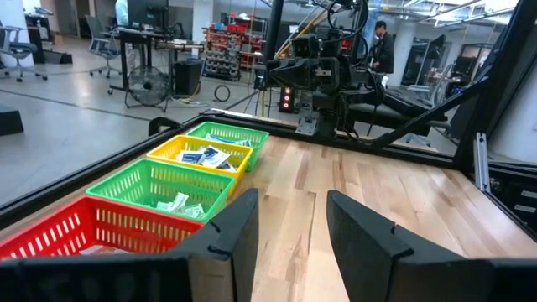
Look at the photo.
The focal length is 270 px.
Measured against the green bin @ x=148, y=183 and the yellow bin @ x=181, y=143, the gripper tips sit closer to the green bin.
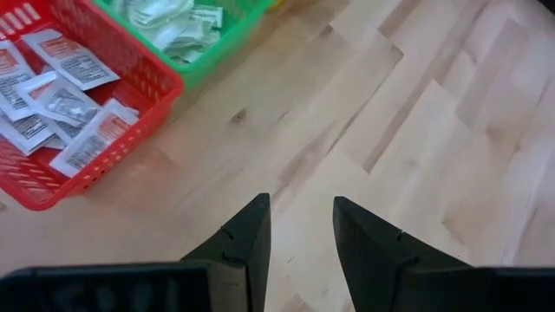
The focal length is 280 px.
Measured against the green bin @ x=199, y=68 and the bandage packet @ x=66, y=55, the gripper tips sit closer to the green bin.
